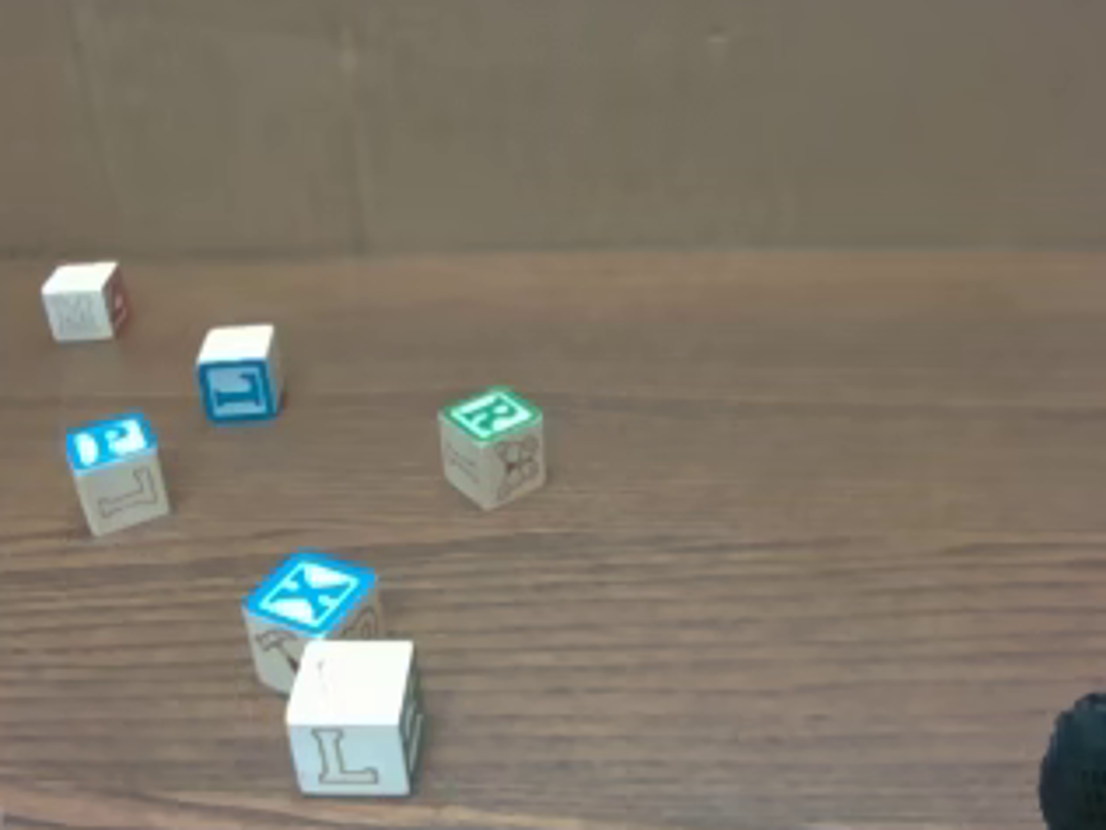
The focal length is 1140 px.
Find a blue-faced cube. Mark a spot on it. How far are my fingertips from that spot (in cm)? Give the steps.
Where the fingertips would meet: pixel (502, 748), depth: about 9.5 cm
Blue-faced cube: pixel (316, 600), depth: about 33.4 cm
Forward = object depth - fingertip depth = 33.4 - 9.5 = 23.9 cm
Right of the fingertips: about -5.5 cm
Down from the fingertips: about 4.4 cm
Total distance = sqrt(forward^2 + right^2 + down^2) = sqrt(23.9^2 + (-5.5)^2 + 4.4^2) = 24.9 cm
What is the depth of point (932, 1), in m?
0.55
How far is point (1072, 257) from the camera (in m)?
0.58
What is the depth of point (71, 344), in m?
0.57
